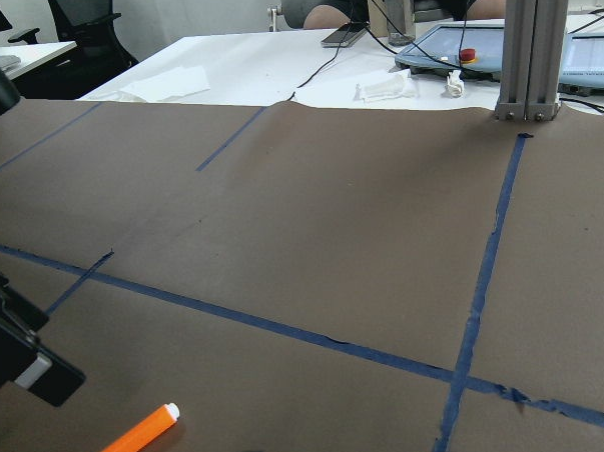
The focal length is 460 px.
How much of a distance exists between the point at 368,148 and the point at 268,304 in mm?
276

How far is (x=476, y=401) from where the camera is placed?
0.316 meters

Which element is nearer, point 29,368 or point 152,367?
point 29,368

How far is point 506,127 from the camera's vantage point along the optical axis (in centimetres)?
57.1

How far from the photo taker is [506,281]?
390 millimetres

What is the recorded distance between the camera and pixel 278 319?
410mm

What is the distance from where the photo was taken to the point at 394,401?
32.8cm

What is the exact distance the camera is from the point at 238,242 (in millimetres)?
508

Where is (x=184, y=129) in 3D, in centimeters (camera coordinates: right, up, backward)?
(-19.5, 16.1, -77.4)

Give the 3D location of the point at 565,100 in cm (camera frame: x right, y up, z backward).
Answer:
(45.2, 21.6, -78.8)

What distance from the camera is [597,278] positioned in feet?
1.221

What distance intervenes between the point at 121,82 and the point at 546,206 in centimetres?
127.6

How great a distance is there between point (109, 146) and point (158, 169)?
161 mm

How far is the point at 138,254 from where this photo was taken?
52.8cm

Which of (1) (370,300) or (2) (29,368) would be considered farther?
(1) (370,300)

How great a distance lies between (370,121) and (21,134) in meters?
0.704

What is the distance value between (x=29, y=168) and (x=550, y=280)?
2.585 ft

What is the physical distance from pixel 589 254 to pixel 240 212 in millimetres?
359

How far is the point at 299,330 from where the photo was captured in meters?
0.395

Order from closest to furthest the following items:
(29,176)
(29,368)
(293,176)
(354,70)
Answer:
(29,368), (293,176), (29,176), (354,70)

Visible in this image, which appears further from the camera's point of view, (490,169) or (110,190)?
(110,190)

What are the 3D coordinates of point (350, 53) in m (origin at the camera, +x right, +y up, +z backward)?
(0.123, 0.441, -1.180)

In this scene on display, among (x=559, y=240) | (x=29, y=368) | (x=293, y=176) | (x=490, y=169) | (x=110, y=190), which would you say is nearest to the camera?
(x=29, y=368)
